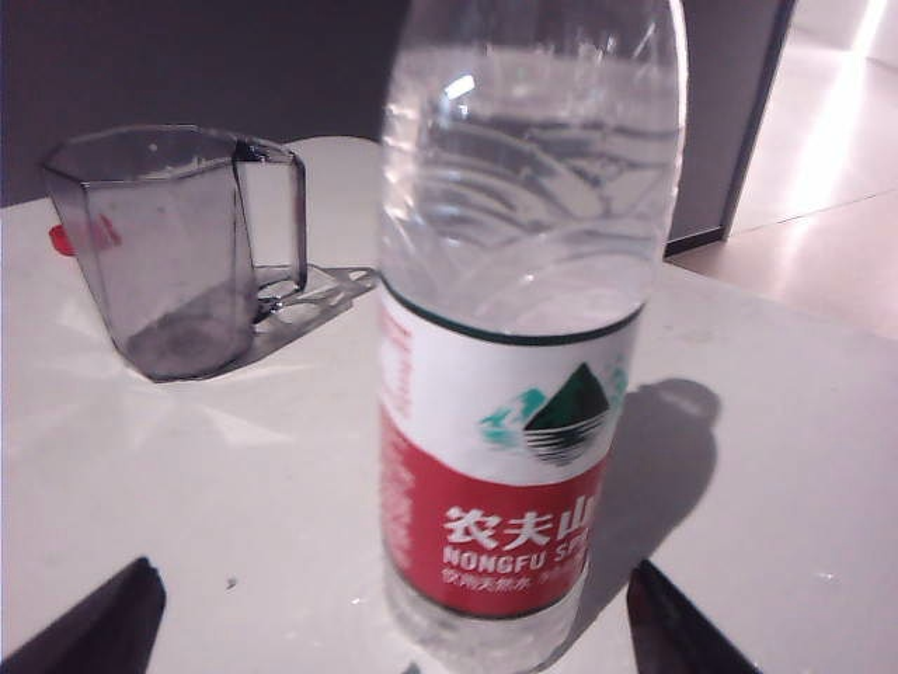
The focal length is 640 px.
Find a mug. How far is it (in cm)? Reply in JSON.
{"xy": [169, 252], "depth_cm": 27.5}
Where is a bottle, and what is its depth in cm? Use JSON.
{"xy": [519, 351], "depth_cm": 12.8}
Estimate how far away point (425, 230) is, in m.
0.127
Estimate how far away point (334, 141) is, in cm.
66.7
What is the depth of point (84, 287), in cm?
39.3
